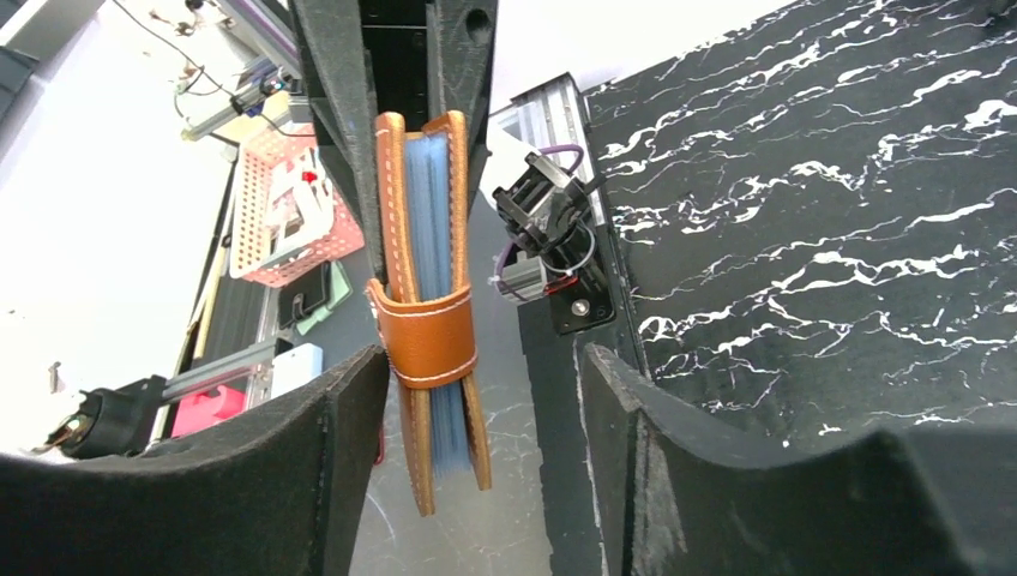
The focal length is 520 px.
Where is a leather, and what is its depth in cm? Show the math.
Location: (425, 329)
Opposite edges: (376, 316), (471, 309)
Apparent span = √((471 − 376)² + (316 − 309)²) = 95 px
Actual span ≈ 2.3 cm
Distance from the camera = focal length × actual span / apparent span = 520 × 2.3 / 95 = 12.6 cm
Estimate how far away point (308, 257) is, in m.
0.80
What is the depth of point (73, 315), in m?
1.85
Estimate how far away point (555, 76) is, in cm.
76.5
